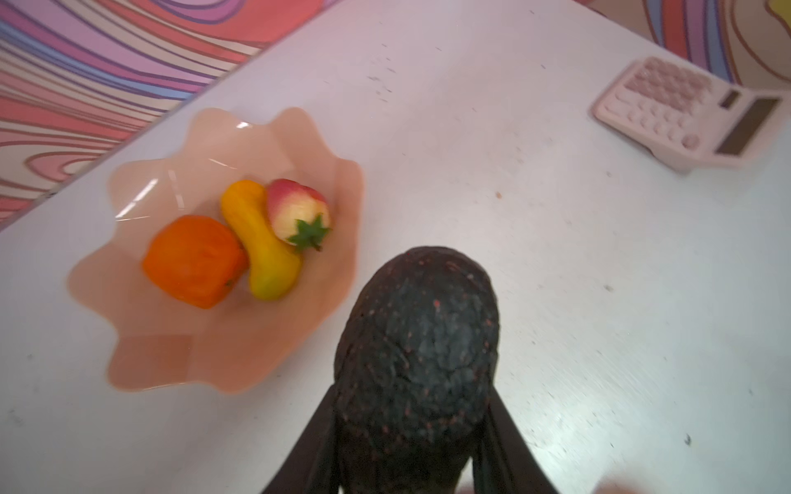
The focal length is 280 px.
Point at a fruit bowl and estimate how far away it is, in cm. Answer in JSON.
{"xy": [223, 345], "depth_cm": 23.9}
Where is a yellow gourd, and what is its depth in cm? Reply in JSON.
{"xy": [276, 261], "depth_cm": 24.7}
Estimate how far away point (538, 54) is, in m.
0.375
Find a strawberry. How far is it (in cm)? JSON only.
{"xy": [298, 210], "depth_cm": 23.7}
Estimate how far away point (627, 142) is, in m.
0.322
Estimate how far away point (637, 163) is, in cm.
31.3
